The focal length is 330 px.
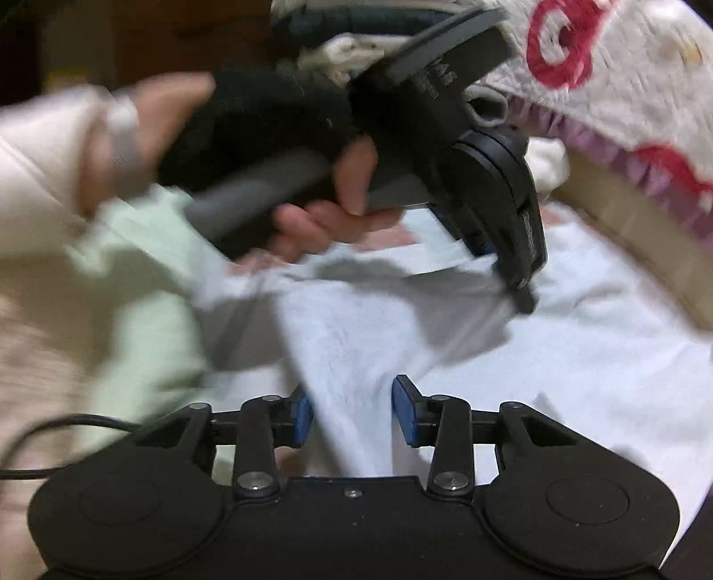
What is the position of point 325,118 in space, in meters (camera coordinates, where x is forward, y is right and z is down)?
(0.120, -0.012, -0.078)

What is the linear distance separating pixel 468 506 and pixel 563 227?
0.46 metres

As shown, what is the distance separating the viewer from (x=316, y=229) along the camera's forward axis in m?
0.15

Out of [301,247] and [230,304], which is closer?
[301,247]

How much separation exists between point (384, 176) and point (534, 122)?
1.669 feet

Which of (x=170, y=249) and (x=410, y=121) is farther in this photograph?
(x=170, y=249)

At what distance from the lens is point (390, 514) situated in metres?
0.05

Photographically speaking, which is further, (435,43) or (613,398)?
(613,398)

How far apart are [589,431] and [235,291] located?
0.29m

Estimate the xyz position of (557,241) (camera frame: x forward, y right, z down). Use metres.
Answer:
(0.353, 0.253, -0.085)

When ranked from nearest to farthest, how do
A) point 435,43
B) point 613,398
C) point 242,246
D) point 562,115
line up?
point 435,43
point 242,246
point 613,398
point 562,115

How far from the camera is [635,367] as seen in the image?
0.21 m

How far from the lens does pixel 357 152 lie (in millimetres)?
131

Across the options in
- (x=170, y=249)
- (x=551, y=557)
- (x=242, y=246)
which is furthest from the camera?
(x=170, y=249)

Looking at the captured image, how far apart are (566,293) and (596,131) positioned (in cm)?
27.0

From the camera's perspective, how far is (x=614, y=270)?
1.053 ft

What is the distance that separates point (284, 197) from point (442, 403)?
0.347ft

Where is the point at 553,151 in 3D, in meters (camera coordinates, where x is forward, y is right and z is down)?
(0.383, 0.292, -0.232)

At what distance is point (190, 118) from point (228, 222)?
5.4cm

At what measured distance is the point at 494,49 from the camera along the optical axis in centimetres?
10.2

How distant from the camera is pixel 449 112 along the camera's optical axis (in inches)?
4.38

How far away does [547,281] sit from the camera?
0.29 m

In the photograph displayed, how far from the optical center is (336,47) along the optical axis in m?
0.26
